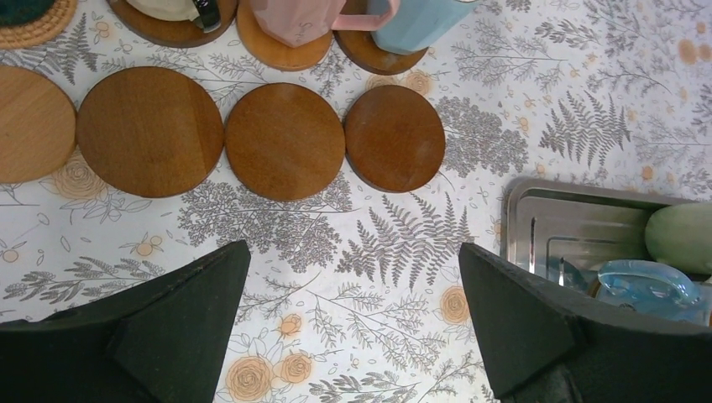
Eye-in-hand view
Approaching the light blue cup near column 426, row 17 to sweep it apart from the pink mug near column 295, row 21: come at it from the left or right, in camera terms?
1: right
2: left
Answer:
2
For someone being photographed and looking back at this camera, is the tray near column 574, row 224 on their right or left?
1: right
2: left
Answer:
2
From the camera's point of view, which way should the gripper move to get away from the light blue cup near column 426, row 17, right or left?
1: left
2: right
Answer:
1
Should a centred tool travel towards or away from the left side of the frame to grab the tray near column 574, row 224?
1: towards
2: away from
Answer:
2
